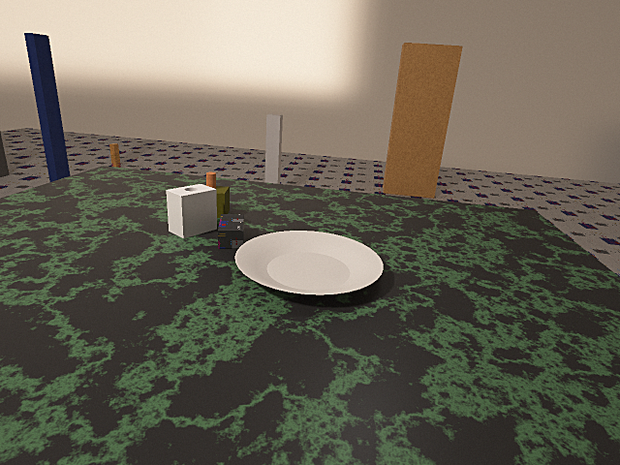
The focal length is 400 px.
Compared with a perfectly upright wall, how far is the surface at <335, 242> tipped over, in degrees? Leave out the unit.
63
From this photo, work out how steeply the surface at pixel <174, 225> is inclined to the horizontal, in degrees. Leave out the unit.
90
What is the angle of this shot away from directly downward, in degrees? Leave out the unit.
69
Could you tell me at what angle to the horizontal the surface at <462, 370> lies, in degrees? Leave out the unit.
0
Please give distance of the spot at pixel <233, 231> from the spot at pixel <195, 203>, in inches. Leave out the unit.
4
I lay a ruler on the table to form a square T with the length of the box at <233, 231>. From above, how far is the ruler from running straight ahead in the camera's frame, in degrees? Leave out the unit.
82
